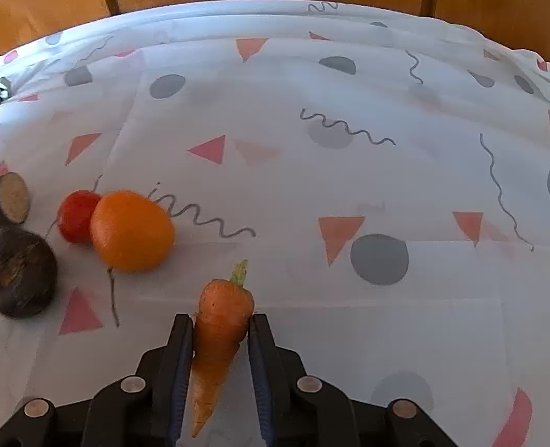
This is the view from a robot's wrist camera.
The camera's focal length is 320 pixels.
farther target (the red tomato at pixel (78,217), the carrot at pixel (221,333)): red tomato
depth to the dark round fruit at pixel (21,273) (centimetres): 11.8
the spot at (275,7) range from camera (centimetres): 29.6
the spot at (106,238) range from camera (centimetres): 12.3
